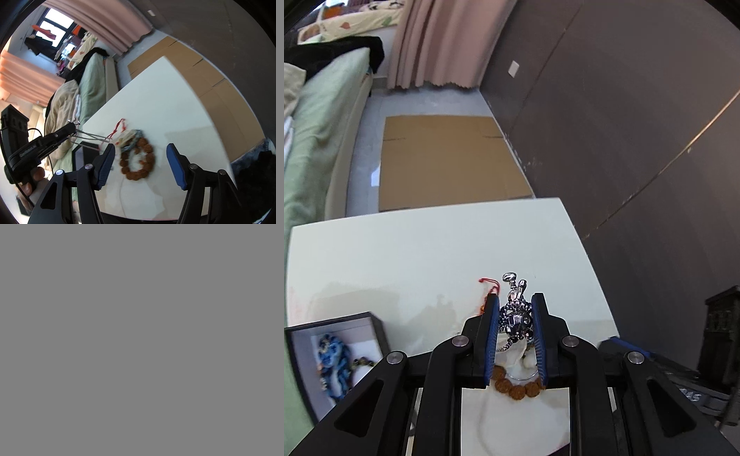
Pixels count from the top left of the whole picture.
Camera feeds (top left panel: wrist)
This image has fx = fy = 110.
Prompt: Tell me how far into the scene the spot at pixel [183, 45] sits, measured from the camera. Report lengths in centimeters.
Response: Roughly 79.6 cm.

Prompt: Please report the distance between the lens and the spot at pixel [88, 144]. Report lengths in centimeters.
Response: Roughly 29.0 cm.

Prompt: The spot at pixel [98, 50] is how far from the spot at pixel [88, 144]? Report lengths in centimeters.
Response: Roughly 126.6 cm.

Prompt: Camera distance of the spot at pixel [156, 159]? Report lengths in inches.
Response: Roughly 7.3 in.

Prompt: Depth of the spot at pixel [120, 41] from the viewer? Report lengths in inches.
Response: Roughly 48.4 in.

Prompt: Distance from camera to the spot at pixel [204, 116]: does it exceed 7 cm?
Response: Yes.

